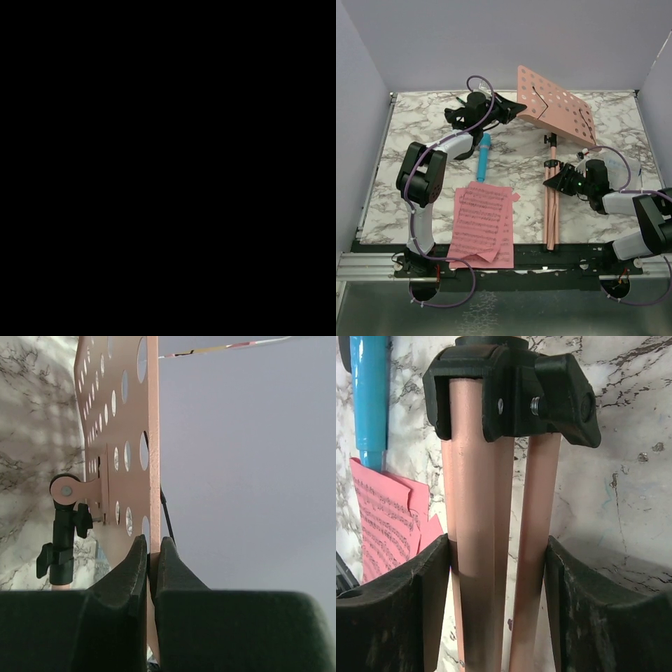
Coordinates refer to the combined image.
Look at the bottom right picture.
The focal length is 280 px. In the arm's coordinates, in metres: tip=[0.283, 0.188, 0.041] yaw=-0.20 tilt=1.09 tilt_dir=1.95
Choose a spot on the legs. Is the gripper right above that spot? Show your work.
Legs: at (495, 545)
Going straight down, the gripper lands at: (534, 536)
Error right in the image ≈ 0.029 m, after correcting for the viewing angle (in raw pixels, the point is left of the landing spot)
Error up in the image ≈ 0.005 m, after correcting for the viewing angle (in raw pixels, the point is below the landing spot)
Image right, in the arm's axes = (cos(yaw), sin(yaw)) = (cos(-0.20), sin(-0.20)) = (0.980, -0.199)
Image up, in the arm's axes = (-sin(yaw), cos(yaw)) = (0.199, 0.980)
Move = error right × image right + error up × image up = 0.029 × (0.980, -0.199) + 0.005 × (0.199, 0.980) = (0.029, -0.001) m
New position = tip + move = (0.283, 0.188) + (0.029, -0.001) = (0.312, 0.187) m
Length of the move = √(0.029² + (-0.001)²) = 0.029 m
Lined up (within 0.02 m)? 0.029 ≥ 0.02, so no
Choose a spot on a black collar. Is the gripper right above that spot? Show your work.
Black collar: at (509, 393)
Going straight down, the gripper lands at: (534, 536)
Error right in the image ≈ 0.048 m, after correcting for the viewing angle (in raw pixels, the point is left of the landing spot)
Error up in the image ≈ 0.058 m
Image right, in the arm's axes = (cos(yaw), sin(yaw)) = (cos(-0.20), sin(-0.20)) = (0.980, -0.199)
Image up, in the arm's axes = (-sin(yaw), cos(yaw)) = (0.199, 0.980)
Move = error right × image right + error up × image up = 0.048 × (0.980, -0.199) + 0.058 × (0.199, 0.980) = (0.059, 0.047) m
New position = tip + move = (0.283, 0.188) + (0.059, 0.047) = (0.342, 0.235) m
Length of the move = √(0.059² + 0.047²) = 0.075 m
Lined up (within 0.02 m)? 0.075 ≥ 0.02, so no
